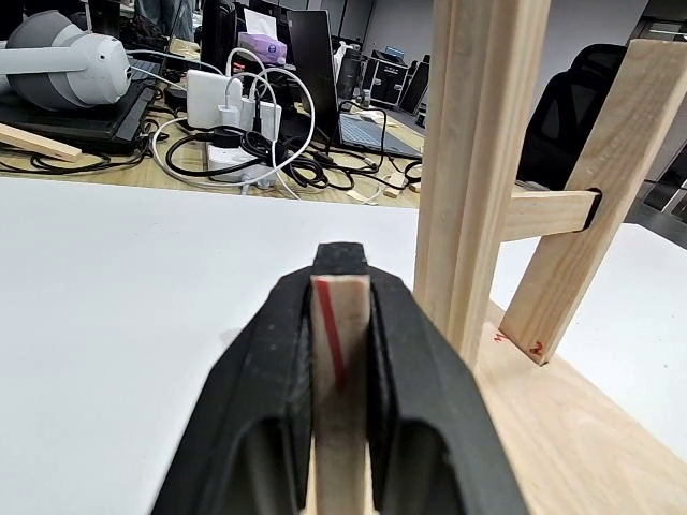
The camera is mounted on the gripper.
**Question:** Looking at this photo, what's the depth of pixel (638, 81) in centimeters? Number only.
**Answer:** 19.1

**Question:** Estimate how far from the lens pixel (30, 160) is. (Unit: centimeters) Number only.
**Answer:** 36.5

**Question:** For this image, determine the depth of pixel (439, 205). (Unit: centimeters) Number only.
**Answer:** 14.1

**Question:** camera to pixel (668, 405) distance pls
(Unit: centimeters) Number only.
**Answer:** 27.9

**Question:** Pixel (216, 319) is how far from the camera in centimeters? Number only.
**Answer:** 23.9

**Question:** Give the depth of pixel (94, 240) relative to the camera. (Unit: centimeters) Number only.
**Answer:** 27.8

